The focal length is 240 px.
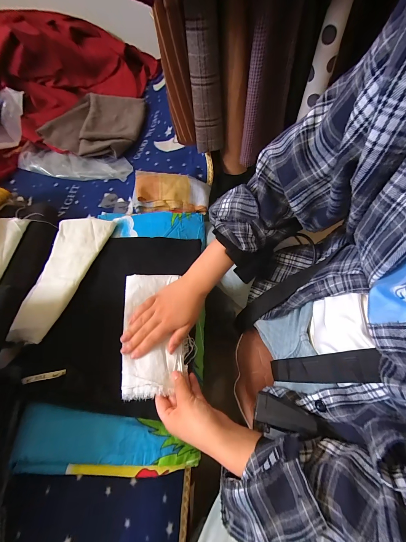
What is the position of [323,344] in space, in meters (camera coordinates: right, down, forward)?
(0.143, 0.088, 0.286)

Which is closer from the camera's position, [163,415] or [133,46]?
[163,415]

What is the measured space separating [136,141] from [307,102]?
19.72 inches

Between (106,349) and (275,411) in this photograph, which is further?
(106,349)

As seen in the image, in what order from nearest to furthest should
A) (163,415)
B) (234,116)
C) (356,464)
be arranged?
(356,464) < (163,415) < (234,116)

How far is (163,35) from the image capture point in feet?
1.489

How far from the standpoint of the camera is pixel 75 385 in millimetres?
358

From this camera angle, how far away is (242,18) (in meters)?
0.456

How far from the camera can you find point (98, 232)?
20.48 inches

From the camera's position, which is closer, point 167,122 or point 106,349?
point 106,349

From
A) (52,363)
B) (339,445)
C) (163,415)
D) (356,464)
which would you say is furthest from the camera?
(52,363)

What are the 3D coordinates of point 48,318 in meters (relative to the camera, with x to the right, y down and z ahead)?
(-0.261, 0.082, 0.411)

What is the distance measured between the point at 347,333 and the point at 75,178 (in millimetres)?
719

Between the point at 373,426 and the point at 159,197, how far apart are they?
53.9cm

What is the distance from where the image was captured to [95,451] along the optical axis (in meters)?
0.331

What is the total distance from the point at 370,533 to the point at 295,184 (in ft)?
1.044

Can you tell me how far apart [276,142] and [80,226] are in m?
0.429

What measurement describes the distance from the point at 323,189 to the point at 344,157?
5.9 cm

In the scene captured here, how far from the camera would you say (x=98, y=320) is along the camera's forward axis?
421mm

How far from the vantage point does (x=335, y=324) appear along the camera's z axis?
274 millimetres

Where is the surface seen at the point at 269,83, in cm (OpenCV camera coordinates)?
(13.8, -38.8, 51.4)

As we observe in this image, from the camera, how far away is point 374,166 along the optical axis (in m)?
0.195

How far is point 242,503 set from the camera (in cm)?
22.7
